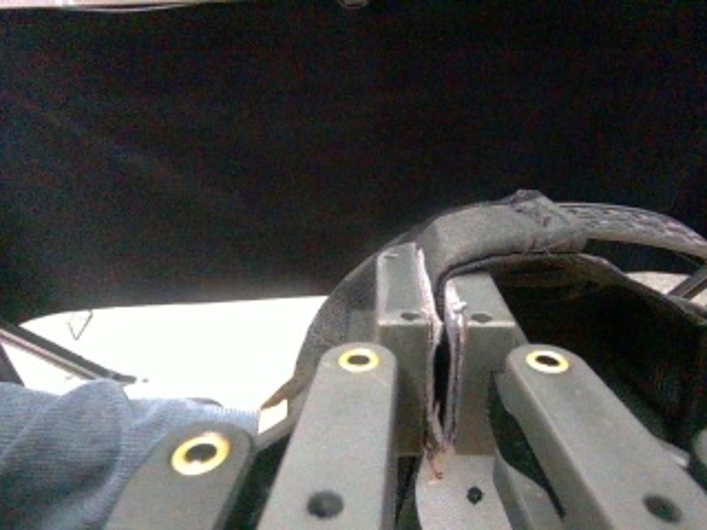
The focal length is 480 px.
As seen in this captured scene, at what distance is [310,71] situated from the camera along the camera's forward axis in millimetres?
1090

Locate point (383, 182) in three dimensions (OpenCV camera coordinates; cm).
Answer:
(7.9, -21.4, 123.8)

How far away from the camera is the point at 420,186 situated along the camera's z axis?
1245 millimetres

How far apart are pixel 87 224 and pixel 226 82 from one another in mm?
535

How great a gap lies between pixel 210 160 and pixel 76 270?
51.3cm

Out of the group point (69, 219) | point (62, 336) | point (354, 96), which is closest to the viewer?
point (354, 96)

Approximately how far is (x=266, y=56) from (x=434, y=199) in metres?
0.537

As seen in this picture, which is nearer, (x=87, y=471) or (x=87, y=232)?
(x=87, y=471)

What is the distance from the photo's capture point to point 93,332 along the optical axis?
1544 millimetres

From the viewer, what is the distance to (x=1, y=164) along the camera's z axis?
1177mm

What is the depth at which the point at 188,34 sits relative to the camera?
104.1 cm

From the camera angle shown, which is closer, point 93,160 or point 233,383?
point 93,160

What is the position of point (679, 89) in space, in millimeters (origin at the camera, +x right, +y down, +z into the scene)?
(801, -432, 1131)

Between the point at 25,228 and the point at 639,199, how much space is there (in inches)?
64.47

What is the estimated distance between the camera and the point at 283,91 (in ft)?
3.646

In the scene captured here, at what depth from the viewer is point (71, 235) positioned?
4.227 ft

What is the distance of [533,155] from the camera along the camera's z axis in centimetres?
120.9
